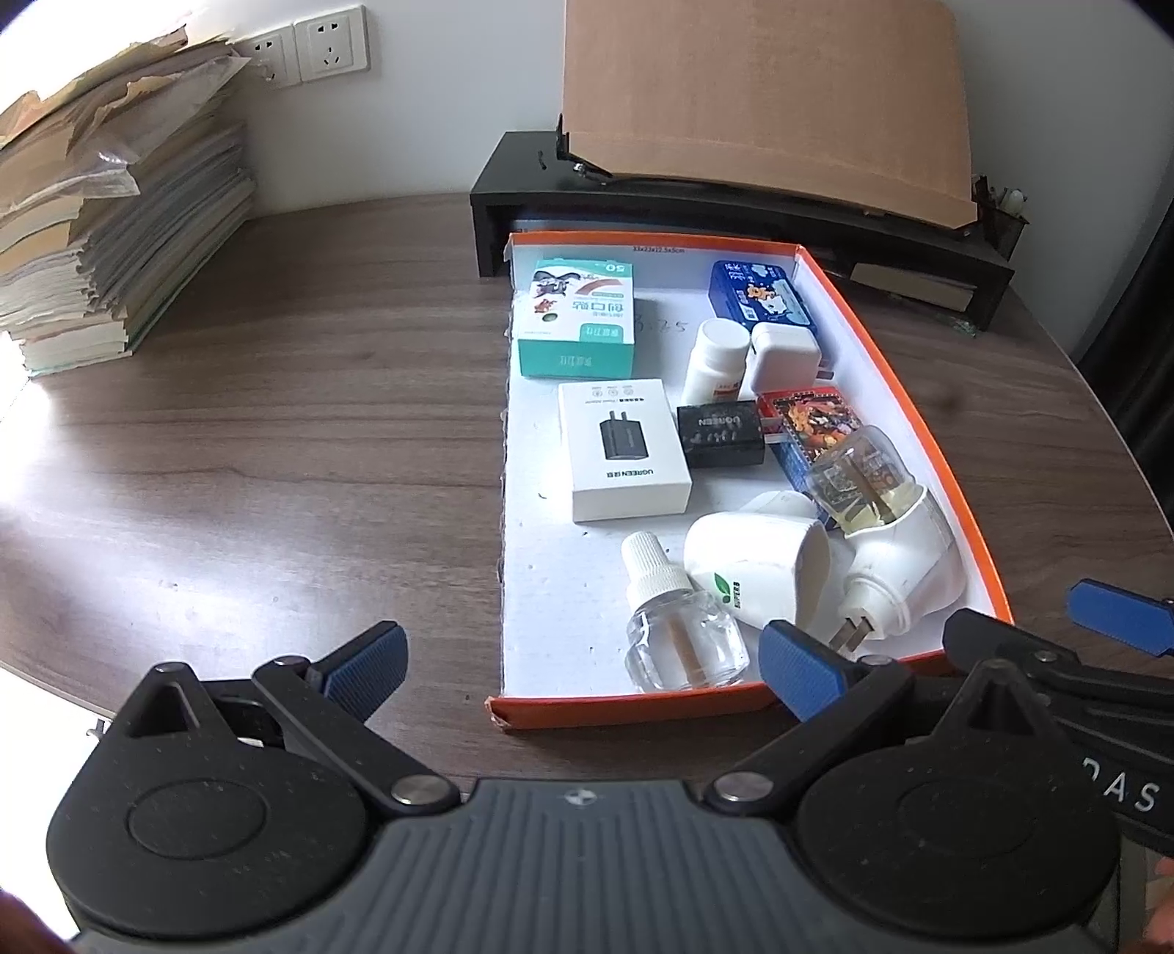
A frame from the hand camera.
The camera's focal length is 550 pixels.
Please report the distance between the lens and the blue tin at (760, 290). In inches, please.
13.9 inches
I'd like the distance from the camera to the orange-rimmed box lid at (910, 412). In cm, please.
26.5 centimeters
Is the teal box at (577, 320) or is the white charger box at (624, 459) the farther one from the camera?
the teal box
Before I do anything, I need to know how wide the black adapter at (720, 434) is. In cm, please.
4.5 centimeters
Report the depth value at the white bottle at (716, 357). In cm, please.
27.8 centimeters
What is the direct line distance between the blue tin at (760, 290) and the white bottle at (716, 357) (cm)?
11.8 centimeters
